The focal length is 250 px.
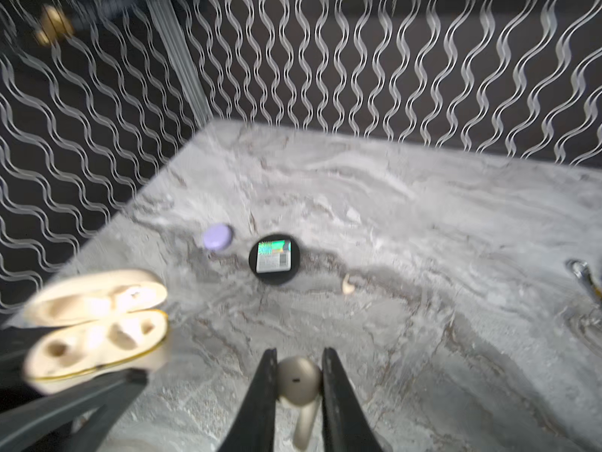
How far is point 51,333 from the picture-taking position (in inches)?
4.47

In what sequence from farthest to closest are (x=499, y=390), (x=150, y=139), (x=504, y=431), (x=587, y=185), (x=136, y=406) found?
(x=150, y=139), (x=587, y=185), (x=136, y=406), (x=499, y=390), (x=504, y=431)

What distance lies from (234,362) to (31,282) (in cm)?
43.9

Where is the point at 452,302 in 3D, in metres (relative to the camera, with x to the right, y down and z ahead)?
(0.213, 0.100, 0.355)

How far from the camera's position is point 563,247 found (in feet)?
1.272

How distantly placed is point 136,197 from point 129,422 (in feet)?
1.317

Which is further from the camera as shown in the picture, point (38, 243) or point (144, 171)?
point (144, 171)

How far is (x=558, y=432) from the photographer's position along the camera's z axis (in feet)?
0.874

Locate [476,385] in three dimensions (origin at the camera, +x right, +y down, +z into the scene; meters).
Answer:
(0.205, 0.173, 0.296)

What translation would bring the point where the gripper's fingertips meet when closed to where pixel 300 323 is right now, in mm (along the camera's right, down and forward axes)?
(-3, 79, 261)

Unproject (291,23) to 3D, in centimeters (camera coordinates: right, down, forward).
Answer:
(-2.0, -39.5, 52.0)

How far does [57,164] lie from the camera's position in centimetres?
46.7

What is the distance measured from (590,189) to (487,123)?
8.02 inches

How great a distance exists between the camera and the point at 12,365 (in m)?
0.126

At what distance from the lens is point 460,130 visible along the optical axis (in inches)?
21.72

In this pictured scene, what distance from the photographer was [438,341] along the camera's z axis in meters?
0.327

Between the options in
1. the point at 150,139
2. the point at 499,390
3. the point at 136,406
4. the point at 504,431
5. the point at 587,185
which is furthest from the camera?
the point at 150,139

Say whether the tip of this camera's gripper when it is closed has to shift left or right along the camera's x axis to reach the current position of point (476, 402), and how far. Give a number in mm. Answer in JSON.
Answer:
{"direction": "right", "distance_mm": 197}

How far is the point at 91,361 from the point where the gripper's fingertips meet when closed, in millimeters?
93

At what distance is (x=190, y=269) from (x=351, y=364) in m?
0.287

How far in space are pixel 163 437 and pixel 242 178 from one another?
41.9 cm

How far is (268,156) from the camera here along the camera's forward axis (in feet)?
1.950

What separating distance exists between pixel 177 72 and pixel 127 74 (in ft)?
0.467

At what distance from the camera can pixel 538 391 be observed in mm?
287

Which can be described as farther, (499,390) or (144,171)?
(144,171)

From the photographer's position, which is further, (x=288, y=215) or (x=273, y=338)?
(x=288, y=215)

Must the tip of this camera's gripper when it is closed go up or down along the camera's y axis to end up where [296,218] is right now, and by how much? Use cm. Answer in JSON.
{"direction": "up", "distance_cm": 6.2}
